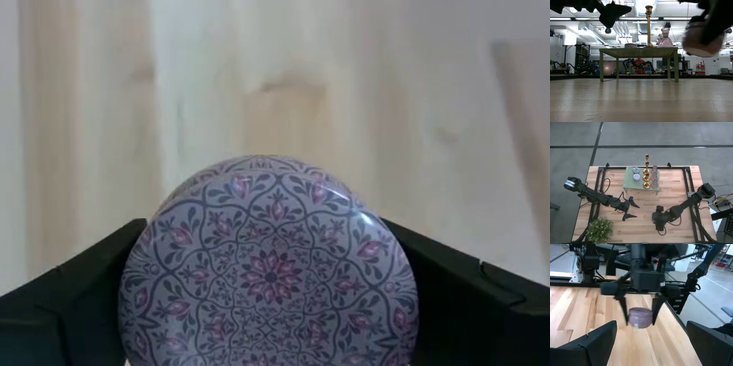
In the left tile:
1. How much space is there between your fingertips and the small squat lilac round cup at (268, 270) in centimeters?
~3.4 cm.
